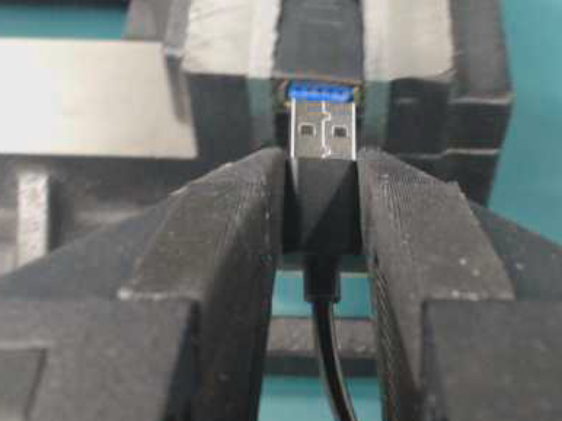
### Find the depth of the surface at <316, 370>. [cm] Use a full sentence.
From the lens, the surface at <316, 370> is about 20.5 centimetres away.

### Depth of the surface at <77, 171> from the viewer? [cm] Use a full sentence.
The surface at <77, 171> is at a depth of 21.1 centimetres.

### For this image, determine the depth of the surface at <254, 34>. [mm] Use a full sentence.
The estimated depth of the surface at <254, 34> from the camera is 190 millimetres.

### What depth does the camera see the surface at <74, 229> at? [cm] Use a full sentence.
The surface at <74, 229> appears at a camera distance of 21.9 centimetres.

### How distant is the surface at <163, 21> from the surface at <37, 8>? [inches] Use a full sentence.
Going straight from the surface at <37, 8> to the surface at <163, 21> covers 2.7 inches.

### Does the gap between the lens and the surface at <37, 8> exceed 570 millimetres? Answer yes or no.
No.

